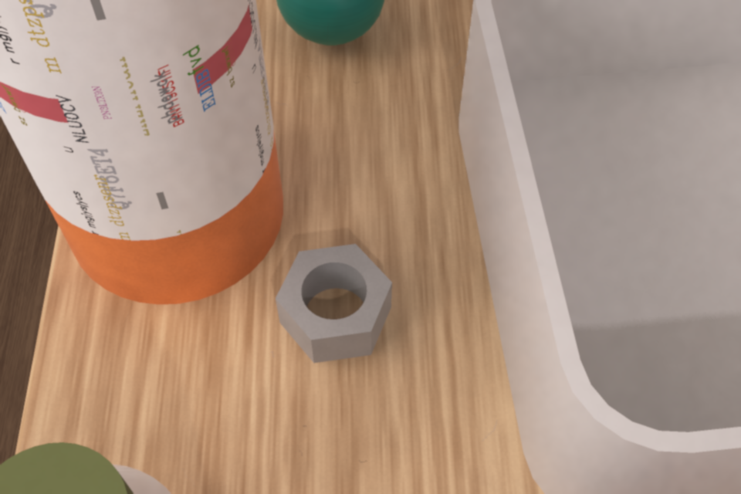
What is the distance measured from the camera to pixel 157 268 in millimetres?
287

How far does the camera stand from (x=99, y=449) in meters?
0.28

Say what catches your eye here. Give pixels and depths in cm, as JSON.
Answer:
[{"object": "nut", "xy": [328, 275], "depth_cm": 30.2}]

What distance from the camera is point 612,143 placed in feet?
1.11

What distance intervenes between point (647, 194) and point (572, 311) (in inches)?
2.22

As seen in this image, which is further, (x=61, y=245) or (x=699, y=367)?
(x=61, y=245)

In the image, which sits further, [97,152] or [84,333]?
[84,333]

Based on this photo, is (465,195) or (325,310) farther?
(465,195)

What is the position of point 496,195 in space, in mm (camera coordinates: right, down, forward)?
(39, -16, 285)

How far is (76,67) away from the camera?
8.29 inches

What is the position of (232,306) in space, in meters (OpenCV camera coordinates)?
(-0.046, 0.020, 0.306)

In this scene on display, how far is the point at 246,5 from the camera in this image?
0.23m

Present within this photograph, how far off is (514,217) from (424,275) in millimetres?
58

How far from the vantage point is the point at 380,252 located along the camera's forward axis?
31.8 centimetres

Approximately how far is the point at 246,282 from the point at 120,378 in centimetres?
5.2

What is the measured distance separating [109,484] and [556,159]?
0.21 meters

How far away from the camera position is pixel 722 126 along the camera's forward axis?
0.34 meters

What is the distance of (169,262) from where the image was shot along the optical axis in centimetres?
28.5
